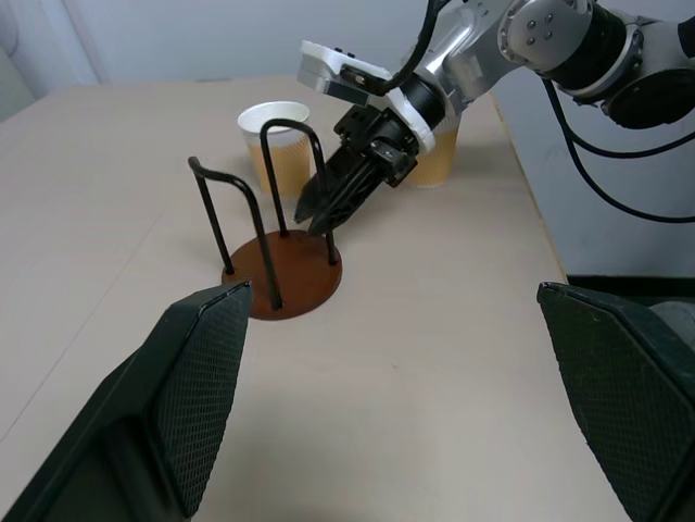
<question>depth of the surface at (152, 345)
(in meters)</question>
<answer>0.069 meters</answer>
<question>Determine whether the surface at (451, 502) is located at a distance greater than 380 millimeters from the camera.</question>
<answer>no</answer>
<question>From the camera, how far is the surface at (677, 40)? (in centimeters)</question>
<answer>29.5 centimeters</answer>
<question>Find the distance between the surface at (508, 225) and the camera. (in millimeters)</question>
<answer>385 millimeters</answer>
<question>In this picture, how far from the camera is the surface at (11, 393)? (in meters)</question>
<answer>0.301 meters</answer>
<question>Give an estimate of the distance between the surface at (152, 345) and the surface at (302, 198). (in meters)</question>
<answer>0.295 meters</answer>
